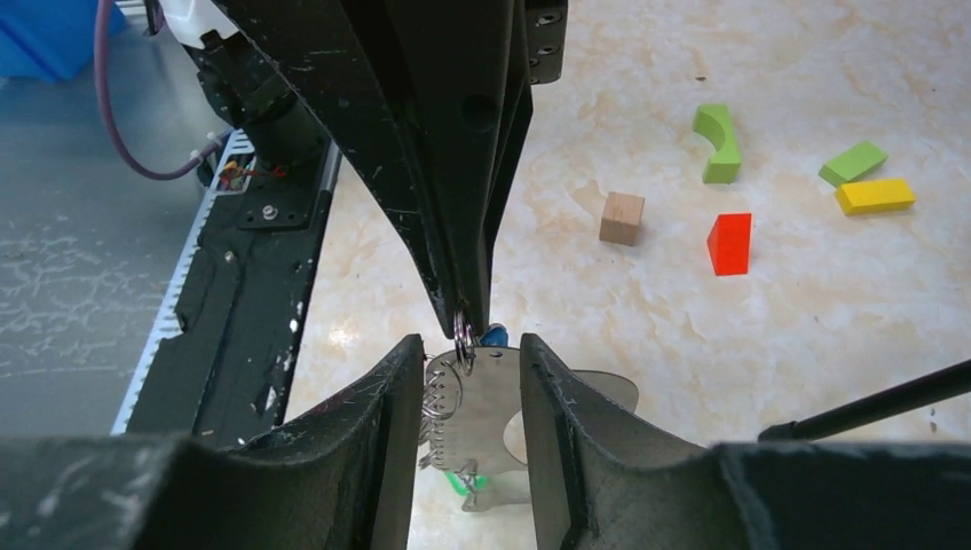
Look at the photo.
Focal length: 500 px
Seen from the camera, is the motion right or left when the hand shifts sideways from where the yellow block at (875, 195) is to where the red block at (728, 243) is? left
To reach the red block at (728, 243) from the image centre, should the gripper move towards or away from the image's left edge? away from
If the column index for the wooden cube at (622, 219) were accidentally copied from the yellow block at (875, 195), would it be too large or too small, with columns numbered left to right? too large
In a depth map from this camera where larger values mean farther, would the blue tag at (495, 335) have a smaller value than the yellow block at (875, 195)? yes
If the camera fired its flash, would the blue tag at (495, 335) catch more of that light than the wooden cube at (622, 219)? yes
